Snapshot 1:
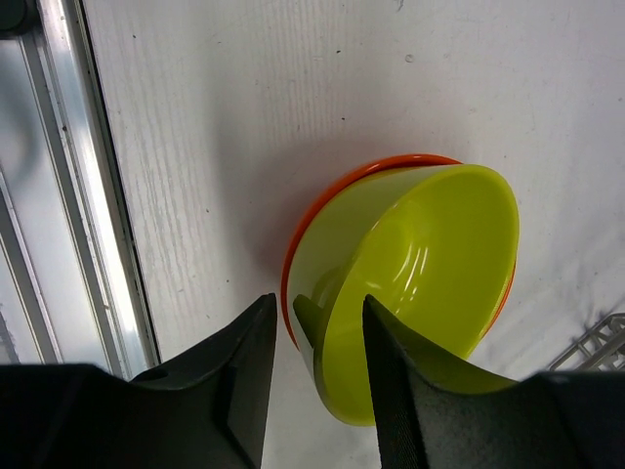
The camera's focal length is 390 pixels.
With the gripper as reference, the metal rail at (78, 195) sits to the left.
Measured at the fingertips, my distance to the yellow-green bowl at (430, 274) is 0.076m.
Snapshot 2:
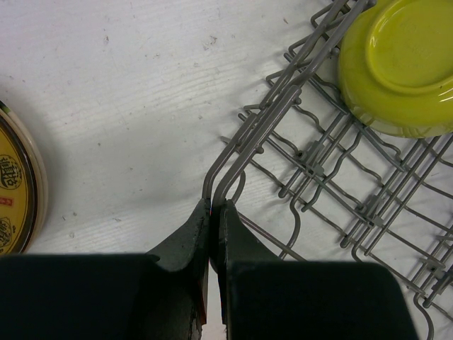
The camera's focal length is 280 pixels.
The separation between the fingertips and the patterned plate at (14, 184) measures 0.132m.
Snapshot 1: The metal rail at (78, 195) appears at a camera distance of 0.176m.
